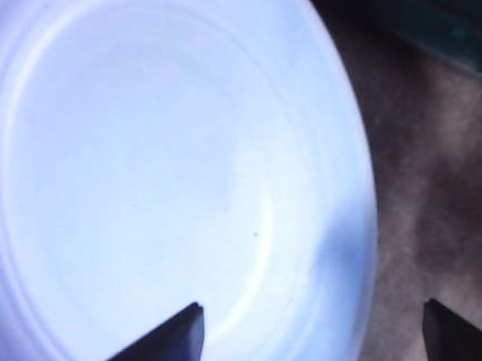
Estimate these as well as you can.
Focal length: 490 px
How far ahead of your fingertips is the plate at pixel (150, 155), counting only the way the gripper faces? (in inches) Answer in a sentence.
Along the tool axis, the plate at pixel (150, 155) sits beyond the tool tip by 2.4 inches.
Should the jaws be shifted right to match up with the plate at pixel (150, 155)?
no
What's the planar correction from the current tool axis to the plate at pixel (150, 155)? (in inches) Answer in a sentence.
The in-plane displacement from the gripper axis to the plate at pixel (150, 155) amounts to 2.2 inches to the left and 0.9 inches up.
